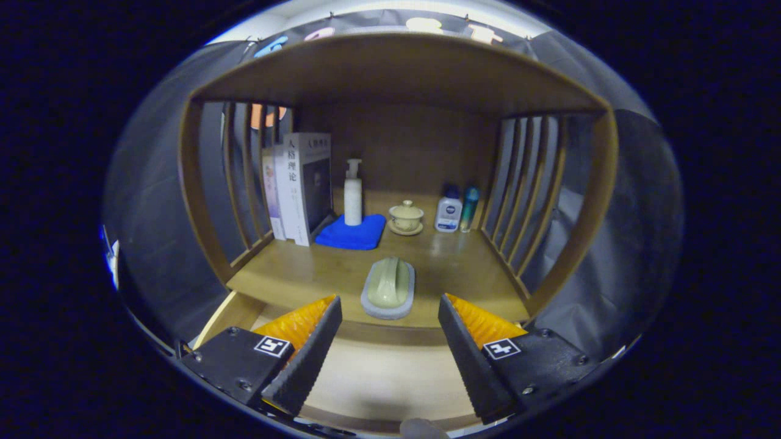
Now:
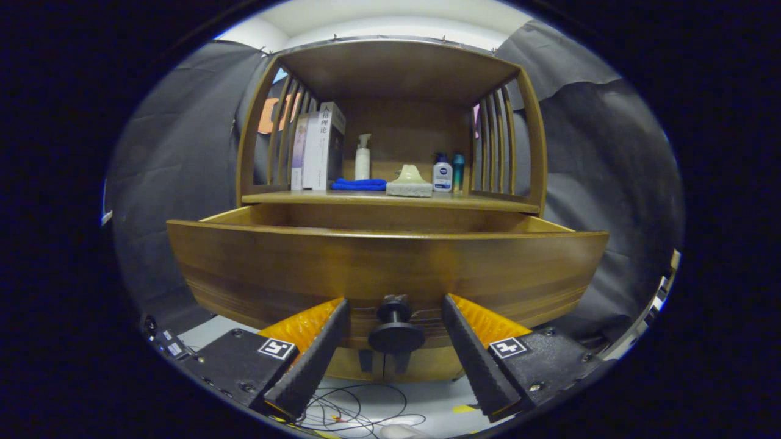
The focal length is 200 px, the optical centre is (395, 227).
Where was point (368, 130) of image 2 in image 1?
[359, 150]
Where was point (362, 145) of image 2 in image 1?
[352, 173]
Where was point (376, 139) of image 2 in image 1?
[370, 162]
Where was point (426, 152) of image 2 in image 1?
[433, 179]
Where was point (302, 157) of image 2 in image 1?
[277, 207]
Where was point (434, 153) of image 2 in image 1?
[443, 182]
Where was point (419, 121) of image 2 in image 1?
[427, 136]
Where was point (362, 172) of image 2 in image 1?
[352, 211]
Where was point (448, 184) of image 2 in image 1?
[453, 224]
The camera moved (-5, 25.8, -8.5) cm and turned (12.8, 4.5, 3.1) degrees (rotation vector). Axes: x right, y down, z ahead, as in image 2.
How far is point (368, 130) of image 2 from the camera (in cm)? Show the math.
Match in image 1: (359, 150)
Lens distortion: too large to triangulate
Depth by eye ~ 59.0 cm
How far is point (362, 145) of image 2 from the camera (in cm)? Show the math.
Match in image 1: (352, 173)
Lens distortion: too large to triangulate
Depth by eye ~ 57.5 cm
